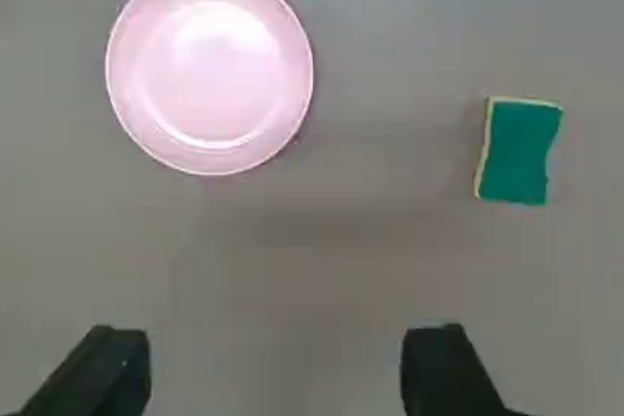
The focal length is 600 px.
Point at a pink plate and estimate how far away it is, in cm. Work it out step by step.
Location: (209, 59)
Edges: (106, 71), (313, 71)
Apparent size = 313 − 106 = 207 px
True size ≈ 19.9 cm
Distance = focal length × true size ÷ apparent size = 600 × 19.9 ÷ 207 = 57.7 cm
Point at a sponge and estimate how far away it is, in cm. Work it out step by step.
Location: (522, 125)
Edges: (509, 201), (526, 98)
Apparent size = √((526 − 509)² + (201 − 98)²) = 104 px
True size ≈ 10.3 cm
Distance = focal length × true size ÷ apparent size = 600 × 10.3 ÷ 104 = 59.4 cm
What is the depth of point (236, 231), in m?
0.62
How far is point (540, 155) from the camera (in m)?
0.58
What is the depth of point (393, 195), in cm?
61.8
